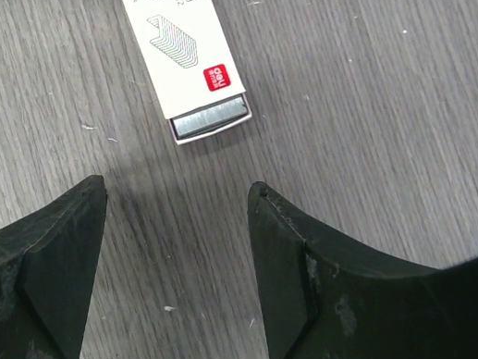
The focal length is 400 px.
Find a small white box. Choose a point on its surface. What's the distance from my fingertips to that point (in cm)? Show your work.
Where the fingertips would meet: pixel (174, 189), depth: about 14.9 cm
Small white box: pixel (170, 10), depth: about 14.5 cm
Ahead = object depth - fingertip depth = 14.5 - 14.9 = -0.4 cm
Right of the fingertips: about -0.1 cm
Down from the fingertips: about -6.5 cm
Total distance = sqrt(ahead^2 + right^2 + down^2) = sqrt((-0.4)^2 + (-0.1)^2 + (-6.5)^2) = 6.5 cm
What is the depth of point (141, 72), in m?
0.160
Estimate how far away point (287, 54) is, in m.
0.161
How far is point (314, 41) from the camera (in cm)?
16.2
